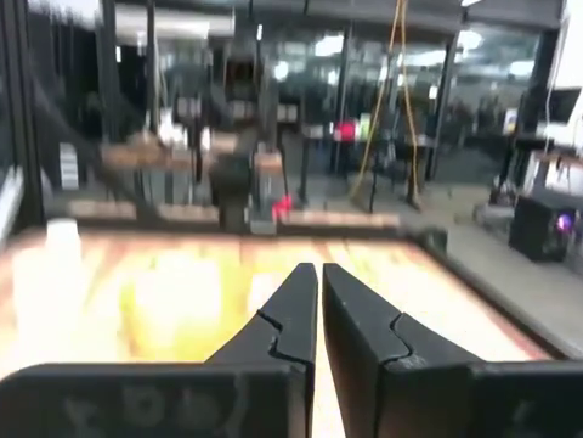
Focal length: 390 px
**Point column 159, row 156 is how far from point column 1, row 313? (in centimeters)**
Somewhere around 131.0 centimeters.

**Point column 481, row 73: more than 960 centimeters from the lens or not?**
Nope

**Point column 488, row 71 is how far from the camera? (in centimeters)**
457.0 centimeters from the camera.

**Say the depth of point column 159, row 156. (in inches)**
66.1 inches.

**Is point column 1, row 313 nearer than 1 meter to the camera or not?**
Yep

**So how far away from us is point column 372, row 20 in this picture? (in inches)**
Roughly 171.1 inches.

